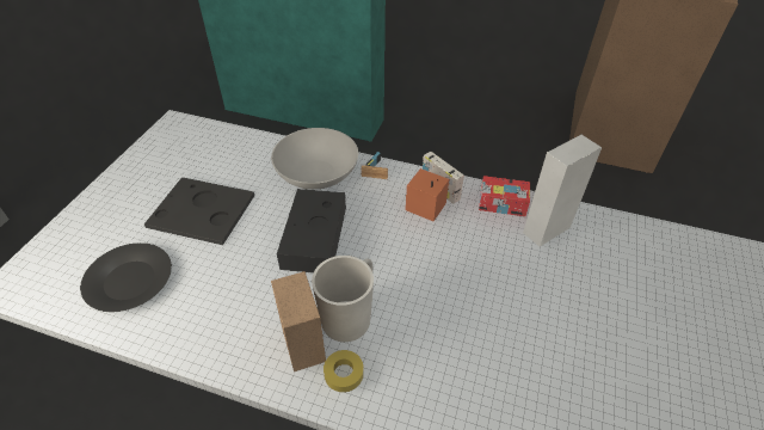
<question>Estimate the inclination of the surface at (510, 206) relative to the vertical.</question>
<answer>0 deg</answer>
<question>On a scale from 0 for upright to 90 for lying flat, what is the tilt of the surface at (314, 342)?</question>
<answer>0 deg</answer>
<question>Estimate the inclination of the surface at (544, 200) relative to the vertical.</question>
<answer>0 deg</answer>
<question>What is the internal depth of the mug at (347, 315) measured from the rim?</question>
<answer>0.118 m</answer>
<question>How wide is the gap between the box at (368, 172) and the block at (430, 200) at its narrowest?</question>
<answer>0.081 m</answer>
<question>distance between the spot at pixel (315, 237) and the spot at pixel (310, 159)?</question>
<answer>0.287 m</answer>
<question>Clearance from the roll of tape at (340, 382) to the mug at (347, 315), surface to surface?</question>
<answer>0.024 m</answer>
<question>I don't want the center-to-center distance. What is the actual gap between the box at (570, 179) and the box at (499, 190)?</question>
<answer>0.029 m</answer>
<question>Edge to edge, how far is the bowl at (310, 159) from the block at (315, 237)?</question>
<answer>0.011 m</answer>
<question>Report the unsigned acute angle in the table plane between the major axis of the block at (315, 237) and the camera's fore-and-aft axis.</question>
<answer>6 deg</answer>
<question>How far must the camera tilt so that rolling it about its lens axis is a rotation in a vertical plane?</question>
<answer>46 deg</answer>
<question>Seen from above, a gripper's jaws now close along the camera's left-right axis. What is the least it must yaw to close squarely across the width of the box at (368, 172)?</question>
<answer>81 deg</answer>
